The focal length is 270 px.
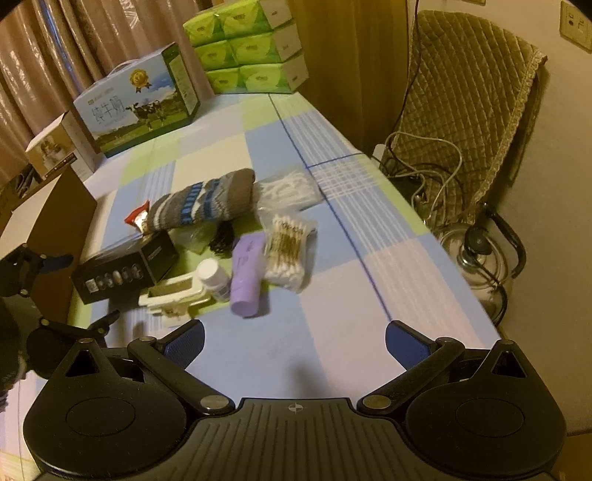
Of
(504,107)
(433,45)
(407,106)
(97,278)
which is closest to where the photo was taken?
(97,278)

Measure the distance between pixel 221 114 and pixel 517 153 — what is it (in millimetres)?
724

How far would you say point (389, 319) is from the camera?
244 mm

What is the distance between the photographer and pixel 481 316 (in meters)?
0.222

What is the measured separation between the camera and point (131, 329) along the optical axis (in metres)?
0.288

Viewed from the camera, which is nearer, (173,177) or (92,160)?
(173,177)

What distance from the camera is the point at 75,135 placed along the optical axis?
0.483 m

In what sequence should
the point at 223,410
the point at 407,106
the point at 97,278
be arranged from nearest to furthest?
the point at 223,410, the point at 97,278, the point at 407,106

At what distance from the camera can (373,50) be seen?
25.97 inches

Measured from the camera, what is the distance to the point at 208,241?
341 millimetres

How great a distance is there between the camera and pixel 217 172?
0.431 metres

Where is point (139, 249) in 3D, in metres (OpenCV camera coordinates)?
(-0.161, -0.006, 0.257)

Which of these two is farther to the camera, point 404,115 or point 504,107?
point 404,115

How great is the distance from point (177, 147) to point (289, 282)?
42.8 centimetres

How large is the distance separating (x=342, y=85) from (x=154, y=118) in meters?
0.553

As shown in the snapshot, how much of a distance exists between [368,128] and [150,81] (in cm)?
72.3

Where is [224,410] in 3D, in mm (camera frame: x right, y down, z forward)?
(-16, 36, 55)

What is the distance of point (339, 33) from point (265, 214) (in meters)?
0.654

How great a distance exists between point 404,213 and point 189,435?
1.053 feet

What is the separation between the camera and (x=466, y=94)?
1.655 feet

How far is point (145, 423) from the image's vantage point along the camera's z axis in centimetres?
4.5

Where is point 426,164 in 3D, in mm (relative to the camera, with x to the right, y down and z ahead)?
(414, -285, 769)
